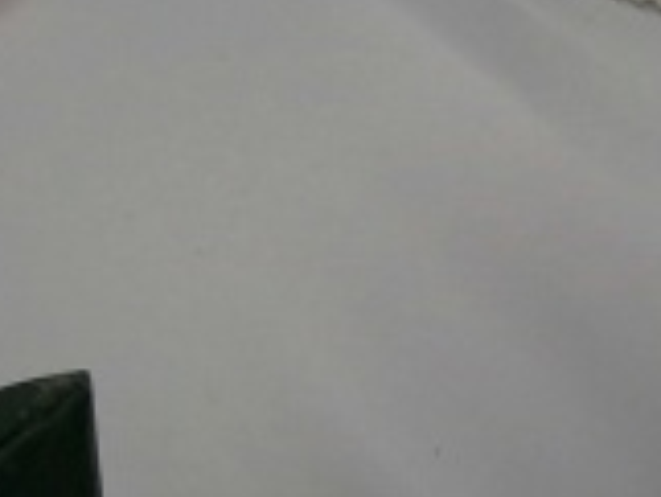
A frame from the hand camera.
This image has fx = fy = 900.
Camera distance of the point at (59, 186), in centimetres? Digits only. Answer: 24.3
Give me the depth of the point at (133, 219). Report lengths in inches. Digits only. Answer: 9.1
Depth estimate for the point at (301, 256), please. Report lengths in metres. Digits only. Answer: 0.212
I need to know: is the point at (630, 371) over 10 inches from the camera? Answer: no
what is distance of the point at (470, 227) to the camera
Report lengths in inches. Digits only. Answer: 8.2
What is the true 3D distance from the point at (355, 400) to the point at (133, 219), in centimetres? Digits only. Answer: 8.0
